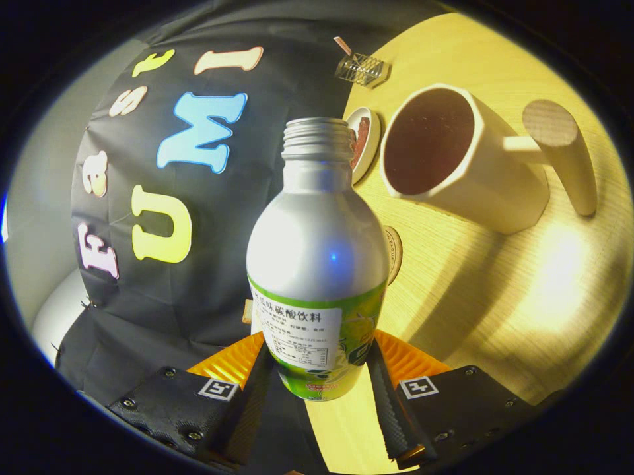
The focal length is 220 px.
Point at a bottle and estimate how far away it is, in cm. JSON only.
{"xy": [318, 246], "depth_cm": 7.3}
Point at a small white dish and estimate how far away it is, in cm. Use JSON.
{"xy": [362, 113], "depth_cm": 38.6}
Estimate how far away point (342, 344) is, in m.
0.09
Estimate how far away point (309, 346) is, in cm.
8.8
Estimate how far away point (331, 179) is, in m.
0.08
